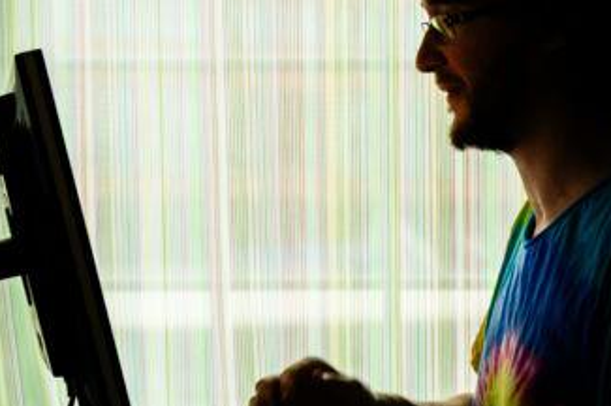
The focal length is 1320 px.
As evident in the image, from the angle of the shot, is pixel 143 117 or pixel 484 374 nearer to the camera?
pixel 484 374

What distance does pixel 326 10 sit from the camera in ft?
10.0

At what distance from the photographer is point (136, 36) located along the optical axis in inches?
120

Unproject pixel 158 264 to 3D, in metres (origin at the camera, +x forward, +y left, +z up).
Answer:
(3.02, 0.33, -0.14)

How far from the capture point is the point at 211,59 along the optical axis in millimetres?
3047

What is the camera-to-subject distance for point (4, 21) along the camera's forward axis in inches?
119

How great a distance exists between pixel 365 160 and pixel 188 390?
665 millimetres

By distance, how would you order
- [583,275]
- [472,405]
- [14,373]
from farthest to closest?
1. [14,373]
2. [472,405]
3. [583,275]

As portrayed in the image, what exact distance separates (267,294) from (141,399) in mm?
373

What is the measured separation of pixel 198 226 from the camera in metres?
3.03

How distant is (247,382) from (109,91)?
736mm

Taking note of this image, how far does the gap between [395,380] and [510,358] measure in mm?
1627

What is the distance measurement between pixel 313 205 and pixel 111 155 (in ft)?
1.54

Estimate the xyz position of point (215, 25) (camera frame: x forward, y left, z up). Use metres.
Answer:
(3.05, 0.21, 0.41)

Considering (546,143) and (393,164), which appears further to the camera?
(393,164)

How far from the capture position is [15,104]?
1.38m

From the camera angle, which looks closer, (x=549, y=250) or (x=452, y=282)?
(x=549, y=250)

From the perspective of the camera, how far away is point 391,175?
304 centimetres

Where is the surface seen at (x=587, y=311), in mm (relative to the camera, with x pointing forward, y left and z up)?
(1285, -279, -107)

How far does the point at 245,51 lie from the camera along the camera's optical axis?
3047 mm

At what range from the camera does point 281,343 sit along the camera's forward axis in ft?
9.95

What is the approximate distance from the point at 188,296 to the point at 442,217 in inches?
24.0

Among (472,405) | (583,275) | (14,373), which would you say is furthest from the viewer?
(14,373)
